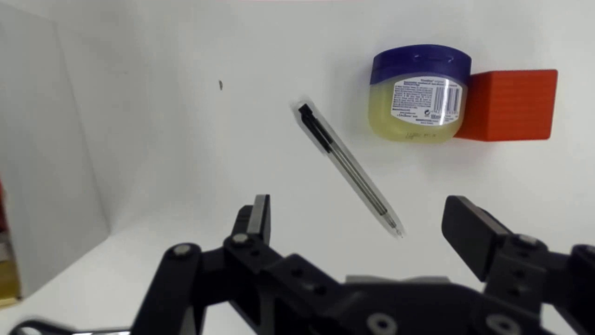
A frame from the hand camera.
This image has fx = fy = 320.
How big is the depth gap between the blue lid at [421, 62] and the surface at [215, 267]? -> 0.115 metres
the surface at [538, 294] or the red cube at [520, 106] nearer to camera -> The surface at [538, 294]
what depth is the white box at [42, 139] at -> 0.206 metres
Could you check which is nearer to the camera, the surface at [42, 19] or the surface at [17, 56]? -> The surface at [17, 56]
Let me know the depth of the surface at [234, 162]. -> 0.272 metres
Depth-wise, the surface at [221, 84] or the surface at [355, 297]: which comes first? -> The surface at [355, 297]
